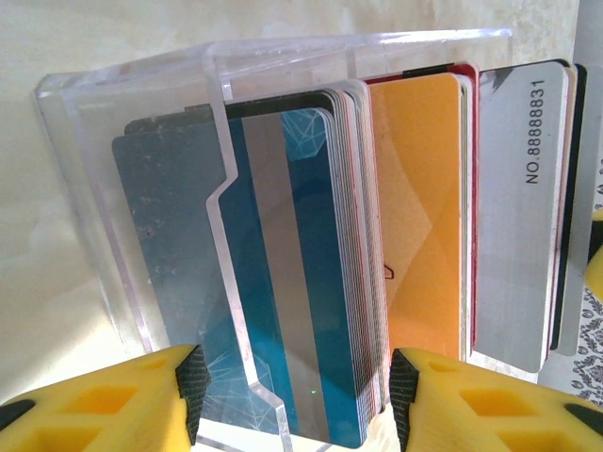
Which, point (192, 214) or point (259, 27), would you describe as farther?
point (259, 27)

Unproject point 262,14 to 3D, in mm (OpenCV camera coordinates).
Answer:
(-11, -73, 125)

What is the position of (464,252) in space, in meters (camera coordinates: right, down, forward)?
(0.044, 0.006, 0.096)

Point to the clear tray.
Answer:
(122,104)

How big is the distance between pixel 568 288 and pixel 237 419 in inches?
4.09

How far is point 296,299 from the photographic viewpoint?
8.4cm

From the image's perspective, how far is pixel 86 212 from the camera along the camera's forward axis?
0.095 metres

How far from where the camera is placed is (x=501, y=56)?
0.281 metres

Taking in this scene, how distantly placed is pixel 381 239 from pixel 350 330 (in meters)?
0.024

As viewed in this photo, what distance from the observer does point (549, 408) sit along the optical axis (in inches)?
2.41

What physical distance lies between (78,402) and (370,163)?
7.3 cm

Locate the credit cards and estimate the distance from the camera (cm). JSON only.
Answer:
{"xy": [311, 264], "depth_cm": 8.0}

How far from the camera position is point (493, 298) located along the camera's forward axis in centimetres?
11.7

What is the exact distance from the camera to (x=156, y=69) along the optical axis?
0.101 m

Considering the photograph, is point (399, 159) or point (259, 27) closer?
point (399, 159)

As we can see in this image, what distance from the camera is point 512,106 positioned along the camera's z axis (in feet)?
0.339

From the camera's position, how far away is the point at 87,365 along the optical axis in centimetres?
10.0
